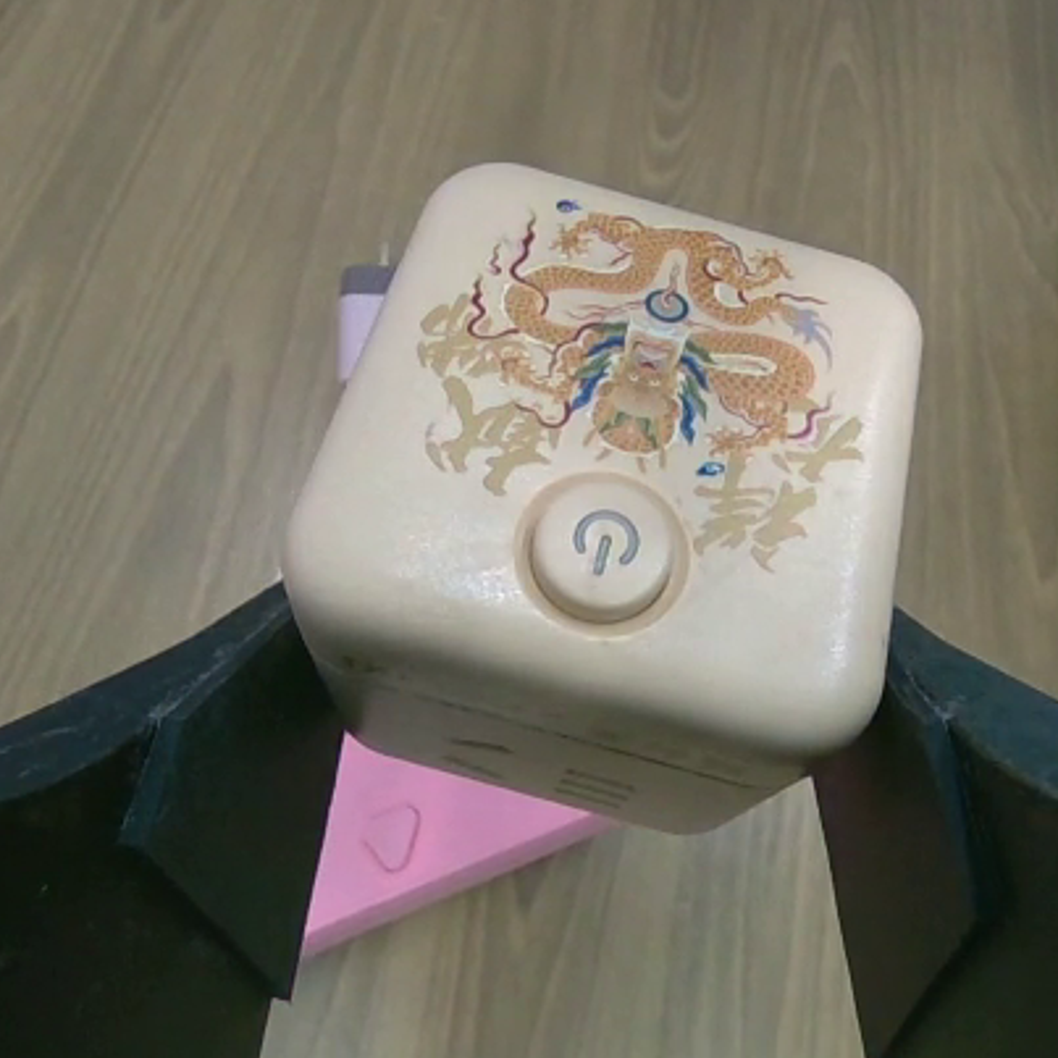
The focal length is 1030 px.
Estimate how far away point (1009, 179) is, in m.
0.467
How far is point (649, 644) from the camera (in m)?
0.090
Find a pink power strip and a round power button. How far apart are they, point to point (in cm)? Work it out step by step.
Pink power strip: pixel (418, 833), depth ~ 26.6 cm
Round power button: pixel (605, 542), depth ~ 9.2 cm
Gap across the image ~ 10.2 cm
Depth gap = 26.6 - 9.2 = 17.4 cm
Total distance = sqrt(gap across the image**2 + depth gap**2) = sqrt(10.2**2 + 17.4**2) = 20.2 cm
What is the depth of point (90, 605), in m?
0.312
